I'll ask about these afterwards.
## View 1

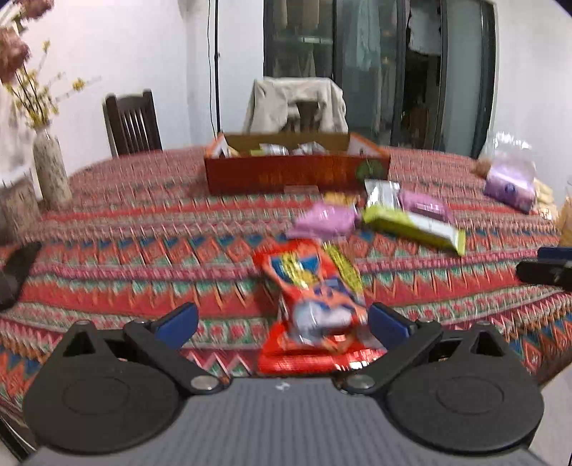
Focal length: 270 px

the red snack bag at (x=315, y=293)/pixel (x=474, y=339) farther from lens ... red snack bag at (x=315, y=293)
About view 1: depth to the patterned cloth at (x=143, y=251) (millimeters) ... 304
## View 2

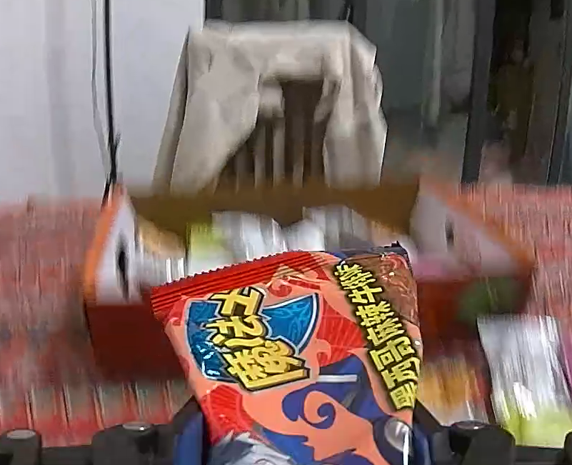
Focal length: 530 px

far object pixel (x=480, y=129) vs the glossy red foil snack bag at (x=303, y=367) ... pixel (x=480, y=129)
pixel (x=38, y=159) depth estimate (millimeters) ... 1674
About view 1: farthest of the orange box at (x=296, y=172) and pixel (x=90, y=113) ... pixel (x=90, y=113)
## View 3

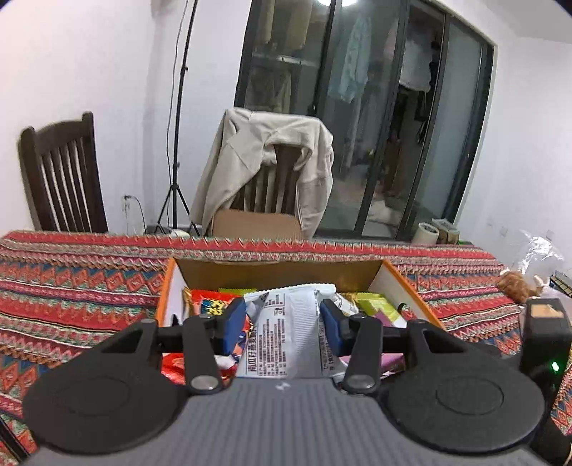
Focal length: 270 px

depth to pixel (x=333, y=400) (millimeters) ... 53
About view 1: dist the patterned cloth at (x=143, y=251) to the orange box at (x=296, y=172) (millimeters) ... 271
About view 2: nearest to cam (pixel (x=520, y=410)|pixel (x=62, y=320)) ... pixel (x=520, y=410)
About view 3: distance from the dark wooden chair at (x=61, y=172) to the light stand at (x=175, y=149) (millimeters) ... 864
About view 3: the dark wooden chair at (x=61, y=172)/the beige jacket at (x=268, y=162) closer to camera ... dark wooden chair
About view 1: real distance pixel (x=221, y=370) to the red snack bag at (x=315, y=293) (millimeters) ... 95
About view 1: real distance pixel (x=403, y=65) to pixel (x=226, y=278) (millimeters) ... 2363
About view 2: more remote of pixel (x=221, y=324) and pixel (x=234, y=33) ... pixel (x=234, y=33)
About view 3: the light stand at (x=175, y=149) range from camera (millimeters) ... 1384
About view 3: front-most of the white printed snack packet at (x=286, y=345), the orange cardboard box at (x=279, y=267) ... white printed snack packet
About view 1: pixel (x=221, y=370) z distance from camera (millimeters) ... 178
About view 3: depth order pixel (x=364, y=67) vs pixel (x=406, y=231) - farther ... pixel (x=406, y=231)
